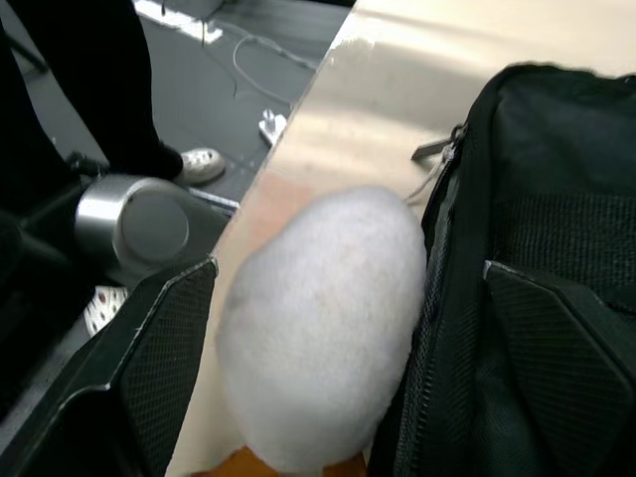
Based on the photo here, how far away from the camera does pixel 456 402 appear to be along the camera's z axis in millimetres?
86

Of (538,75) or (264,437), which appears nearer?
(264,437)

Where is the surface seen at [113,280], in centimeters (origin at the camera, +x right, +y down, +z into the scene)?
(-16.9, 3.7, 32.2)

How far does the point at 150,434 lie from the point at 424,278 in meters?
0.075

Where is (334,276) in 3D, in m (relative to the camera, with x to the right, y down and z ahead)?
(0.004, 0.010, 0.096)

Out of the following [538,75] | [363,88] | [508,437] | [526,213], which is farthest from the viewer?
[363,88]

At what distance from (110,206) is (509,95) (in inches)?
10.90

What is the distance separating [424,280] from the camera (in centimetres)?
10.7

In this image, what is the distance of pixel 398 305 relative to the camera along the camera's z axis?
0.316ft

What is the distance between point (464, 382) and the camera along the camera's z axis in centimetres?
8.7

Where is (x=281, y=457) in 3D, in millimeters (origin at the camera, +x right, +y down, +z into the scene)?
(-8, 50, 87)

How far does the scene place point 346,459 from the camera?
0.090m

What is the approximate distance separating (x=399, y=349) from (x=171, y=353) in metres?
0.052

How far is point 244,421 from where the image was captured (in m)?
0.090

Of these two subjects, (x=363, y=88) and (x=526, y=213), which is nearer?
(x=526, y=213)

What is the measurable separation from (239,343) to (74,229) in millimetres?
259

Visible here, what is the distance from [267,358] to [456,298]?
49mm

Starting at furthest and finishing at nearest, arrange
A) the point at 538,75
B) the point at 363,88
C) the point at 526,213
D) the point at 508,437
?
the point at 363,88 → the point at 538,75 → the point at 526,213 → the point at 508,437

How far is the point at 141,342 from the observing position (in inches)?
2.45

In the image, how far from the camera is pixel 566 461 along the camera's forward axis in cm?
6.8

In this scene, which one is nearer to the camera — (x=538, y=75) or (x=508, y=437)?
(x=508, y=437)

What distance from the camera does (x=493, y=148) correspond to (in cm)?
13.6

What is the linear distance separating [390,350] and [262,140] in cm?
94.8
